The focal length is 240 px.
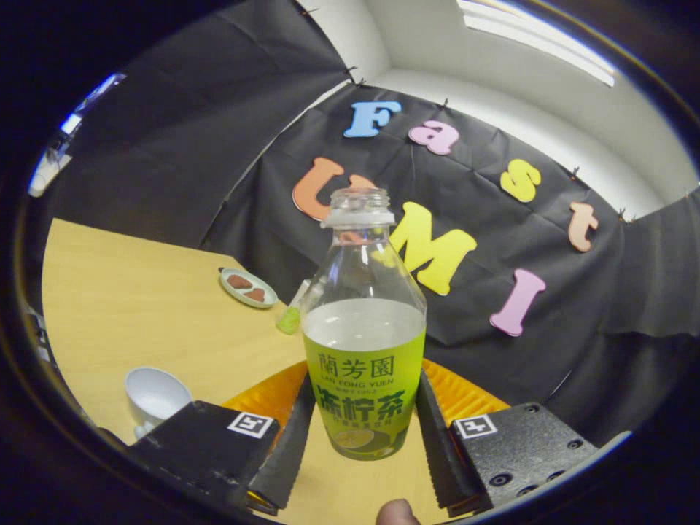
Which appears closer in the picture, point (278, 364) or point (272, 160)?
point (278, 364)

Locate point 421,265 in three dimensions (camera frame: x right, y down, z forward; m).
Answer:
(0.255, 0.013, 0.813)

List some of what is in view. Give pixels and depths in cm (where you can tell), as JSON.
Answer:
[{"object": "white cup", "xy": [150, 397]}, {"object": "small green-topped container", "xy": [289, 317], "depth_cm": 55.8}, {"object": "orange ribbed coaster", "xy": [261, 397], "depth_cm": 8.8}, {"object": "clear plastic bottle", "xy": [364, 320]}, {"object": "wooden table", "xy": [114, 307]}, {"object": "small dish", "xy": [248, 286], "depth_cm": 63.3}]

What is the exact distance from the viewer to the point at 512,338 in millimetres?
651

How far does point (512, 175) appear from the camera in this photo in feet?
2.514

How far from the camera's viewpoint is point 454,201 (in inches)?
32.19

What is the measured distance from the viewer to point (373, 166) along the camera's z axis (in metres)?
0.944

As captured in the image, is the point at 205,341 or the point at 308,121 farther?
the point at 308,121

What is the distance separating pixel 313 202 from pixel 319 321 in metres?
0.927

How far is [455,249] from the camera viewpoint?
79.1 cm

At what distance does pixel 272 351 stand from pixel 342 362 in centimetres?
41.1

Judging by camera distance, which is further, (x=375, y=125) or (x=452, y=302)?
(x=375, y=125)

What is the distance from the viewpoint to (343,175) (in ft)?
3.146

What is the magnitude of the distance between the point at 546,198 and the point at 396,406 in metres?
1.099

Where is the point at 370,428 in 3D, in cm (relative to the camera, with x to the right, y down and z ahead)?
(0.8, 10.2, 9.5)

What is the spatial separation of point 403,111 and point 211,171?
1.035 meters

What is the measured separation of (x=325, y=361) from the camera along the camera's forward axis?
0.095 meters

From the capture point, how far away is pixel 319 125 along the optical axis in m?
1.076
